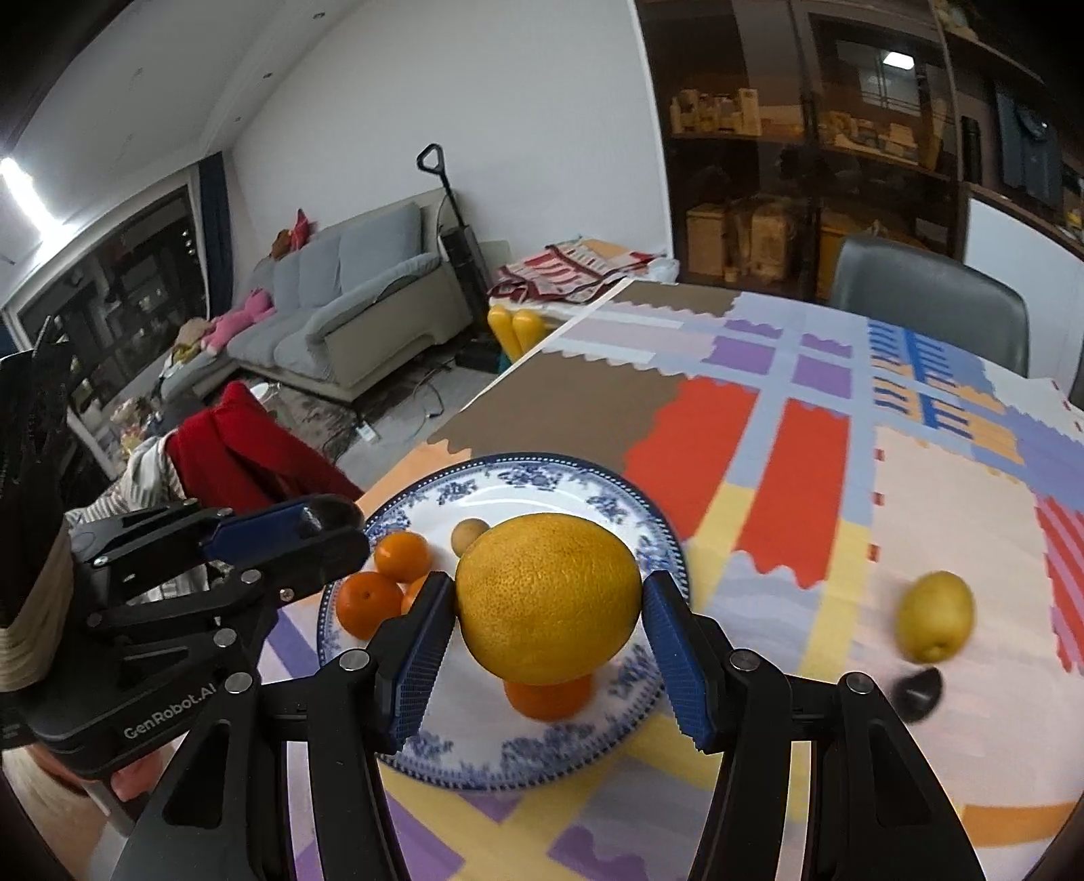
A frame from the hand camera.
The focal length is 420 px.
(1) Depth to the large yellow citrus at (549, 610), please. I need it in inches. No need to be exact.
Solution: Roughly 4 inches from the viewpoint.
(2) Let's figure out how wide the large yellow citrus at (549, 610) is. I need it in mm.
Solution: About 51 millimetres, judging by the image.
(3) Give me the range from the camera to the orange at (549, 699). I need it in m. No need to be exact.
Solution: Depth: 0.15 metres.
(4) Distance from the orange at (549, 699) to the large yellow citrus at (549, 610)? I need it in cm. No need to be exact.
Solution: Best guess: 8 centimetres.
